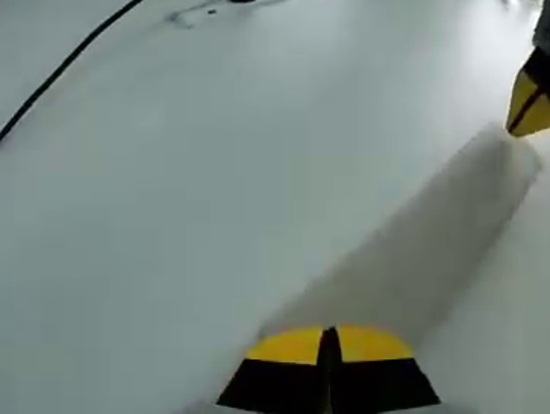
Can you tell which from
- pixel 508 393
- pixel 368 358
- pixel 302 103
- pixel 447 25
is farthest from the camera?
pixel 447 25

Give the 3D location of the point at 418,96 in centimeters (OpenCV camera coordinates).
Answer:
(12.5, -9.8, 25.2)

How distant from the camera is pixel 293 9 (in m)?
0.321

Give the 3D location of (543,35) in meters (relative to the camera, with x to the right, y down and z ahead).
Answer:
(0.175, -0.115, 0.135)

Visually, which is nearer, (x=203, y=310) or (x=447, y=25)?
(x=203, y=310)

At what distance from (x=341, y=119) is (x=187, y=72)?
13.9 centimetres

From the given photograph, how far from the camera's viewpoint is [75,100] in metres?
0.234

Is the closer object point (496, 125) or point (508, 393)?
point (508, 393)

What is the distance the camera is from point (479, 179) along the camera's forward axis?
8.16 inches

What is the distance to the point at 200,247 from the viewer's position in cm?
17.6

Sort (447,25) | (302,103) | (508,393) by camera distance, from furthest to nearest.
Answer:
(447,25) → (302,103) → (508,393)

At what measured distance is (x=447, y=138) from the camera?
8.95 inches

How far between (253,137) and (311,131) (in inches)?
1.62

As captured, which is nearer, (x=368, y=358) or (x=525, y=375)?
(x=368, y=358)

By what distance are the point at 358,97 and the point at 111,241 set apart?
21.1 cm

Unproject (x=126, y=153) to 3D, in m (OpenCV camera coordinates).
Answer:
(-0.106, -0.034, 0.207)

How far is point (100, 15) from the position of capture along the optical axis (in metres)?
0.315

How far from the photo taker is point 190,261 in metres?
0.172

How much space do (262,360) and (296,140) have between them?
0.160 metres

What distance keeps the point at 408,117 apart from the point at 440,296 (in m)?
0.147

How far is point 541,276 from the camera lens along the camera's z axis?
6.53 inches

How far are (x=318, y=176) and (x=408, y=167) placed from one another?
66 mm

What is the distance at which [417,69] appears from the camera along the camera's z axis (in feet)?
0.903
